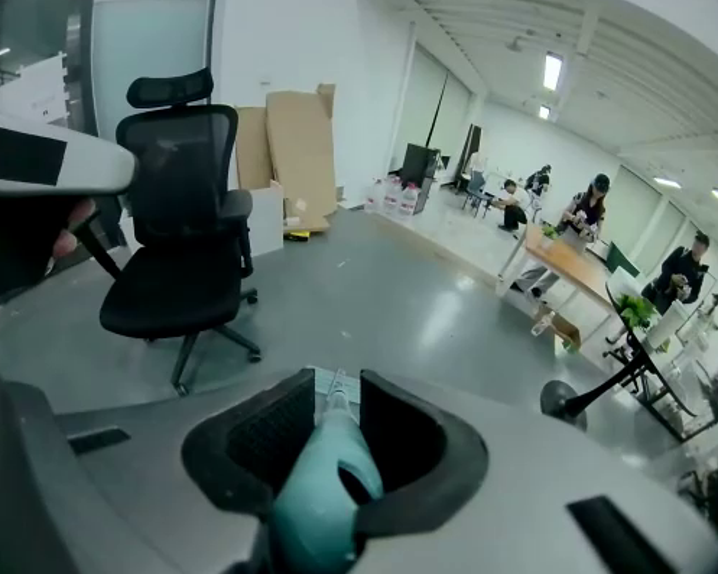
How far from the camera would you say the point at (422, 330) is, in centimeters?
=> 134.1
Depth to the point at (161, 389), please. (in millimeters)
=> 691
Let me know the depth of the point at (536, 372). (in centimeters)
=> 122.3
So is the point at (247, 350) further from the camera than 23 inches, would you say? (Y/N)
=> Y
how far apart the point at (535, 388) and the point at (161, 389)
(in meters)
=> 1.979
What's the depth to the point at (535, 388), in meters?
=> 1.125
